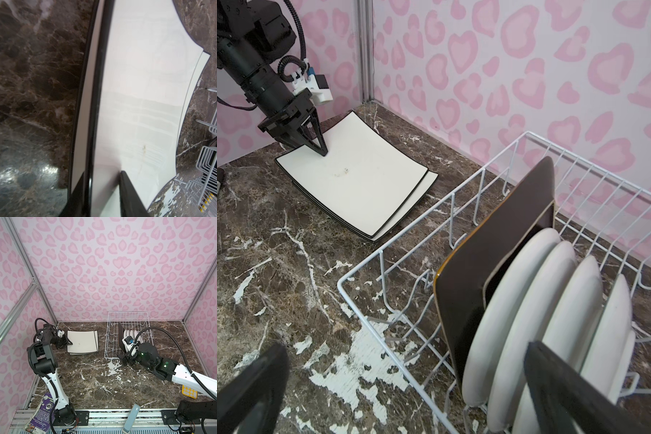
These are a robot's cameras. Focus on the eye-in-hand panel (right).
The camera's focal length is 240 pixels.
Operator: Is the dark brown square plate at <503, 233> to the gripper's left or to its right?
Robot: Should be right.
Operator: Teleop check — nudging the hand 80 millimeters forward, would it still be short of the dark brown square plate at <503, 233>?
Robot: Yes
